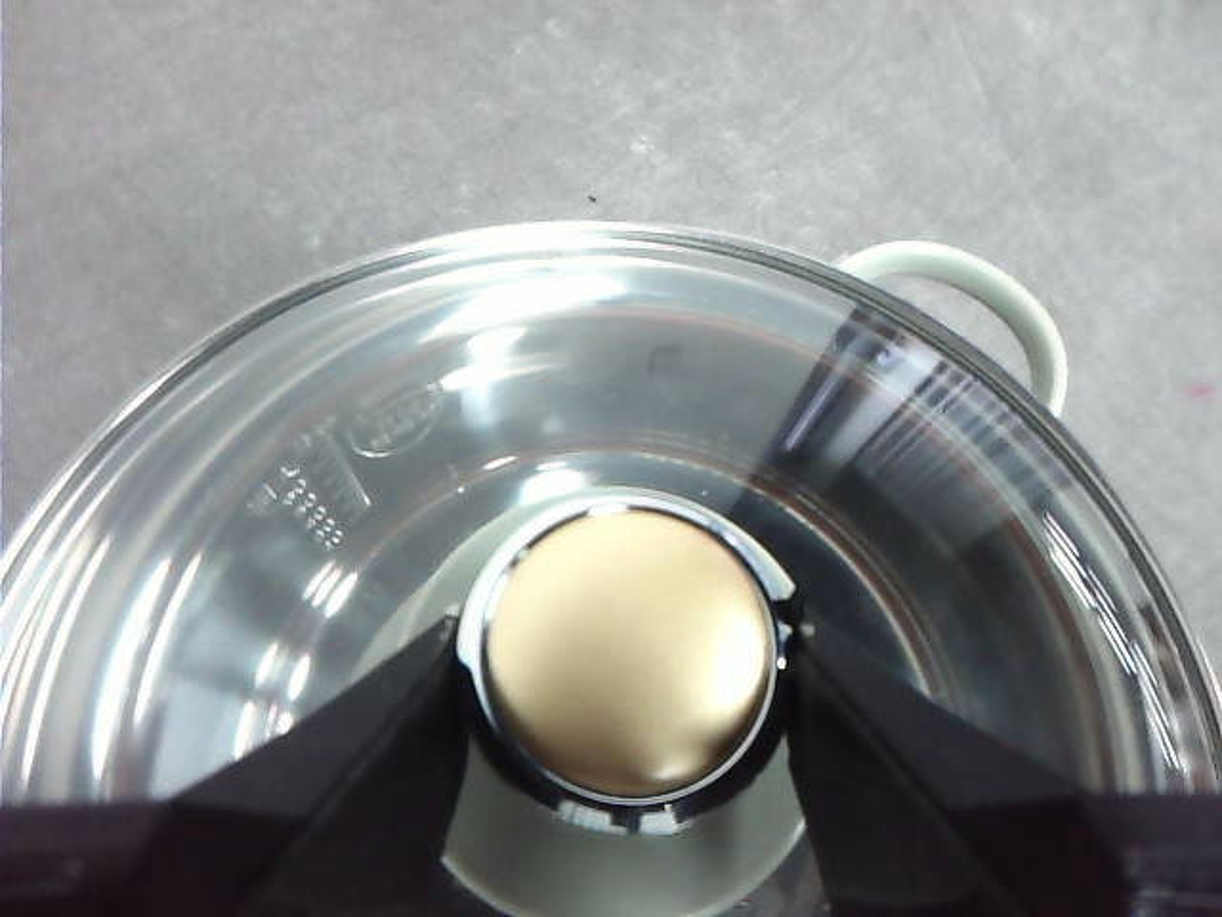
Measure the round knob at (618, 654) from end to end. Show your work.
Real span ≈ 3.5 cm
Edge pixels: (487, 654), (774, 654)
Span in pixels = 774 - 487 = 287 px
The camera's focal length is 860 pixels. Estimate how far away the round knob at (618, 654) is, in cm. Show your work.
Depth = focal length × real span / span in pixels = 860 × 3.5 / 287 = 10.5 cm
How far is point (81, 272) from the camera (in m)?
0.374
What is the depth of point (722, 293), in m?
0.192
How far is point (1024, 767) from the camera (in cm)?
8.5
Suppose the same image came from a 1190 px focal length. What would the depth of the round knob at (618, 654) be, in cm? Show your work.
Depth = focal length × real span / span in pixels = 1190 × 3.5 / 287 = 14.5 cm
